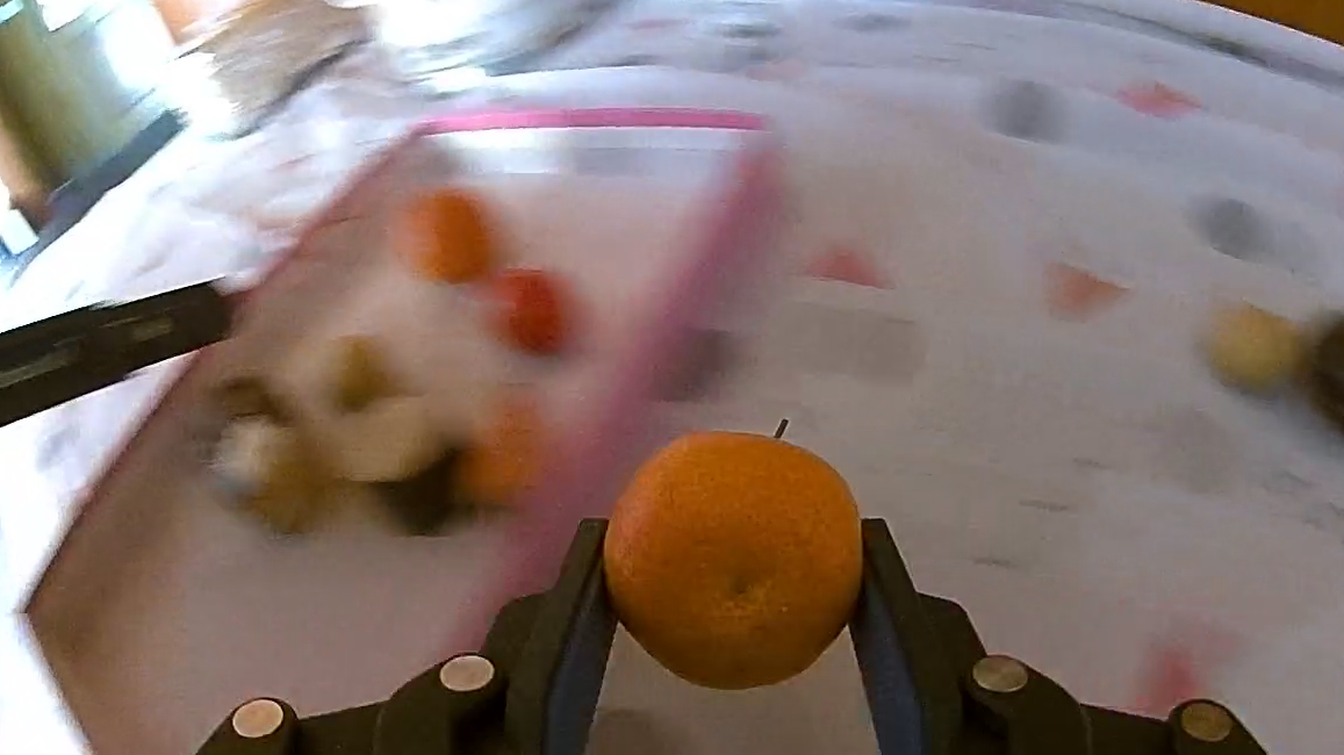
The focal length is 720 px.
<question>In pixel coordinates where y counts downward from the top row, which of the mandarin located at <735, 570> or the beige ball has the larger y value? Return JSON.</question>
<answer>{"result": "the mandarin"}</answer>
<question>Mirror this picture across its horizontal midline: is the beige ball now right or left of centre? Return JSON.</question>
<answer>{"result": "right"}</answer>
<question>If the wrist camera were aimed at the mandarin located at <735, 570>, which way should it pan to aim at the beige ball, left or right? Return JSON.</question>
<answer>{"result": "right"}</answer>
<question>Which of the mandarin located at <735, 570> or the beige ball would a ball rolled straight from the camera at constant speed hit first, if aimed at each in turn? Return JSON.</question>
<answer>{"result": "the mandarin"}</answer>
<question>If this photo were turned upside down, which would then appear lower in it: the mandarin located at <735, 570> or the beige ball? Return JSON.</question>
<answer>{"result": "the beige ball"}</answer>
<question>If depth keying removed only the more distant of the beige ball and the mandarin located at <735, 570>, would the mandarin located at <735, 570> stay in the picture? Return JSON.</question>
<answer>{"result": "yes"}</answer>
